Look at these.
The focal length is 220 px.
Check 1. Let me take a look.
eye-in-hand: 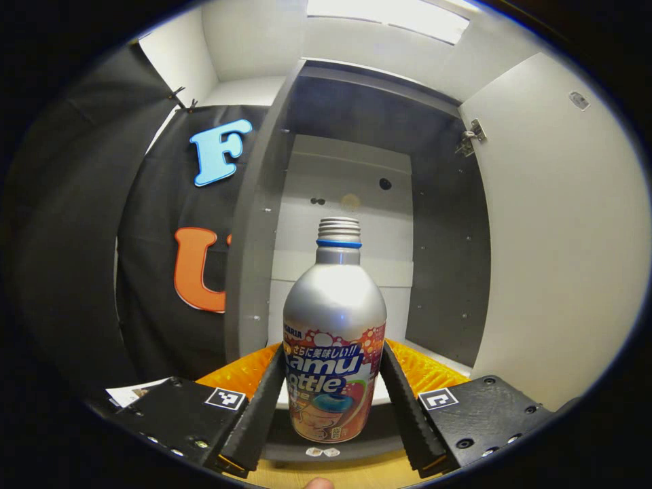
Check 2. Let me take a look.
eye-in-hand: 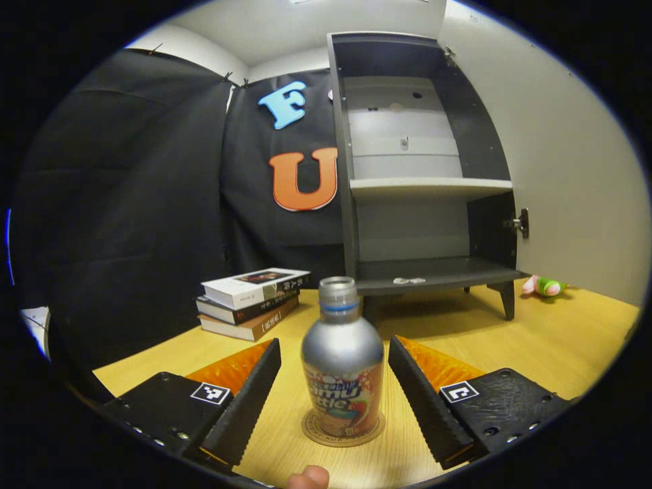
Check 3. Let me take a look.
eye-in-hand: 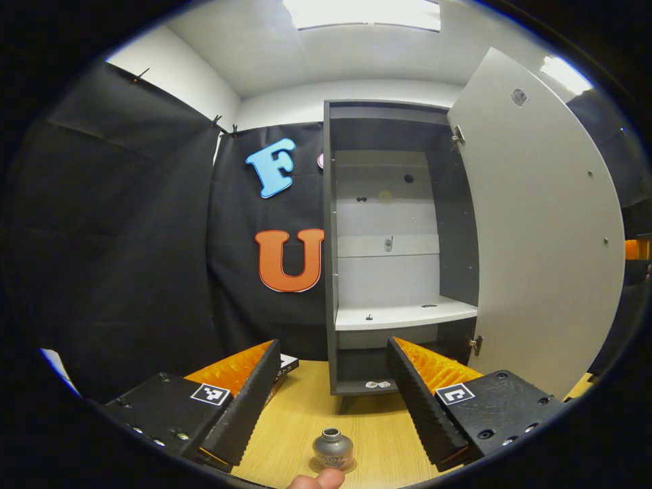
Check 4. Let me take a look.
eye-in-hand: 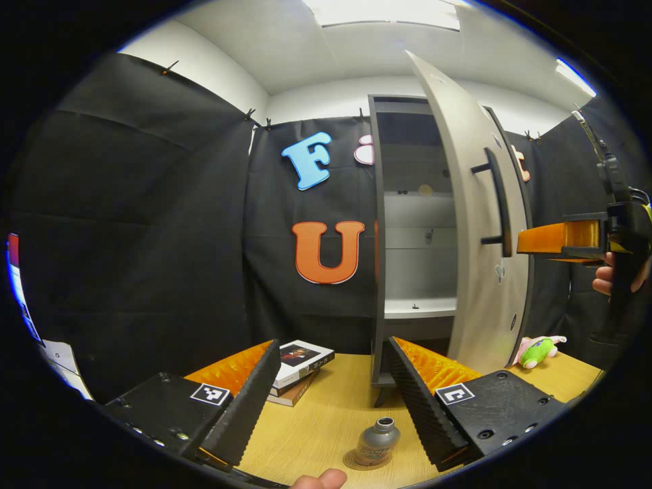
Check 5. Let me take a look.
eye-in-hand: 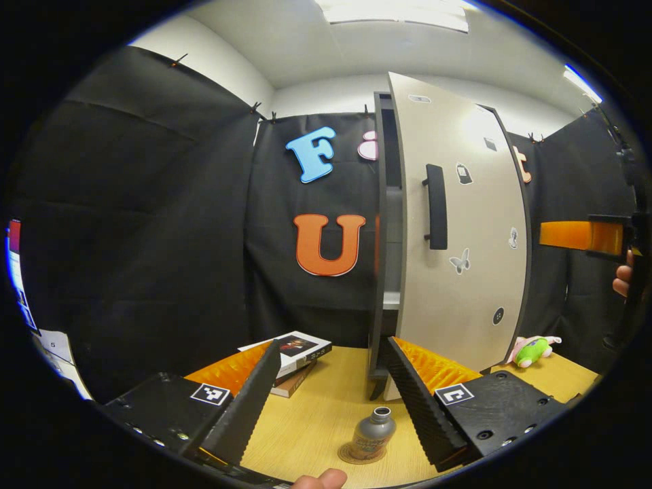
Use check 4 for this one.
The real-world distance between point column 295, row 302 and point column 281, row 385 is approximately 45.5 cm.
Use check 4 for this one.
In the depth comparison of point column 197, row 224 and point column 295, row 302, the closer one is point column 197, row 224.
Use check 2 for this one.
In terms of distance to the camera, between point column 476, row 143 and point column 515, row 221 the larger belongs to point column 476, row 143.
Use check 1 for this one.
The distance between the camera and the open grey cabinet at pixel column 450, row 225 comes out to 37.2 cm.
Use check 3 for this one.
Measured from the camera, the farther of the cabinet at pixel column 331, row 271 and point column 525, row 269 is the cabinet at pixel column 331, row 271.
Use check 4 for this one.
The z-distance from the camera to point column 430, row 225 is 62.8 cm.
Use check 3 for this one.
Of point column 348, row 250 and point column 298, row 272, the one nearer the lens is point column 348, row 250.
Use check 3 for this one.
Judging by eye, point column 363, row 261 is 65.0 cm from the camera.
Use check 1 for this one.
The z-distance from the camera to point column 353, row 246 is 11.5 cm.
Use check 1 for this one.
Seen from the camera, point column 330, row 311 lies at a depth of 9.4 cm.
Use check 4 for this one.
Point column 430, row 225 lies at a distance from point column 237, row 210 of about 77.9 cm.
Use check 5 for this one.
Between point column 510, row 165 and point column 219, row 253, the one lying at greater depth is point column 219, row 253.
